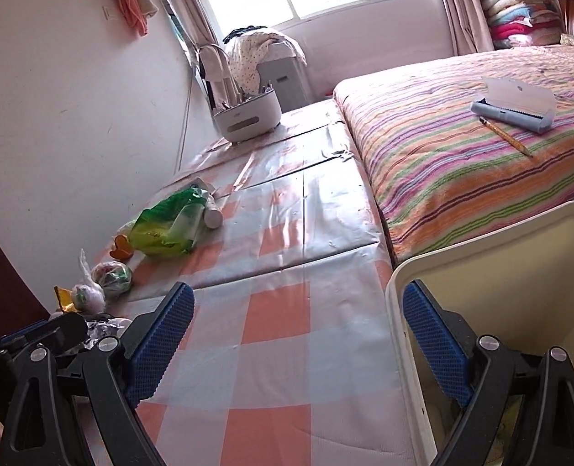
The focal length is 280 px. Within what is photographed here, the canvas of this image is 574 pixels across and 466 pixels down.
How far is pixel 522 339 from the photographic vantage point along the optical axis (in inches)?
8.81

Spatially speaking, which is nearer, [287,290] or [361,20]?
[287,290]

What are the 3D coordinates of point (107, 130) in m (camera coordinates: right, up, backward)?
(-0.654, 0.353, -0.816)

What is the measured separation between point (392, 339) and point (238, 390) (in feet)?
0.354

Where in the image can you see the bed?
[478, 166]

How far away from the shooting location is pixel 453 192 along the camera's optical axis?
261 mm

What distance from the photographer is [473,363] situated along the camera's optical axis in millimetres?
62

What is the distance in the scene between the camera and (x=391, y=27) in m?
1.969

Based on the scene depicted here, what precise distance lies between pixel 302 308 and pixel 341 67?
2638 millimetres

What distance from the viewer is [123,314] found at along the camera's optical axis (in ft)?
0.979

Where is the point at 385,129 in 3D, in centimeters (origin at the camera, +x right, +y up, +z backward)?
(18.7, 19.5, -48.8)

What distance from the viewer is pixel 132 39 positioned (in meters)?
0.947

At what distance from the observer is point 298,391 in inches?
6.14

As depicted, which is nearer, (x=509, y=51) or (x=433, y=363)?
(x=433, y=363)

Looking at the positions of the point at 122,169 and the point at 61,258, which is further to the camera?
the point at 122,169

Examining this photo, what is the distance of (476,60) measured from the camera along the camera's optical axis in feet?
2.727

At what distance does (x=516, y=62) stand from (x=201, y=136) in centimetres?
158.2

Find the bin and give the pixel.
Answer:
(570,276)

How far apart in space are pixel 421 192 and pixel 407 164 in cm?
7.2
